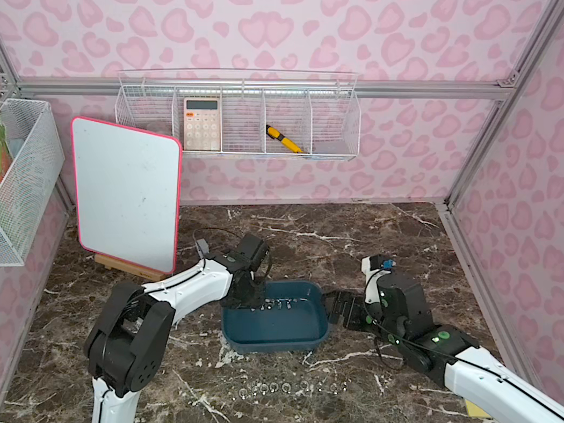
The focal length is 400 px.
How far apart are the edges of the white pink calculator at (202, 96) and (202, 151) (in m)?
0.128
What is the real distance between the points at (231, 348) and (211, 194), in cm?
51.4
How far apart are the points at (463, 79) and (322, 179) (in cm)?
42.9
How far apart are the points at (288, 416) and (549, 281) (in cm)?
65.8
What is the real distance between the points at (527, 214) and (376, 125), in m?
0.423
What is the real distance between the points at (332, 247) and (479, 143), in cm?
48.4
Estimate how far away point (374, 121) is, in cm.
106.3
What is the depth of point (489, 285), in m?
1.092
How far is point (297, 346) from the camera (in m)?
0.928
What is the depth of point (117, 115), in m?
0.912
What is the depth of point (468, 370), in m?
0.537
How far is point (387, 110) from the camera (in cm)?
104.0
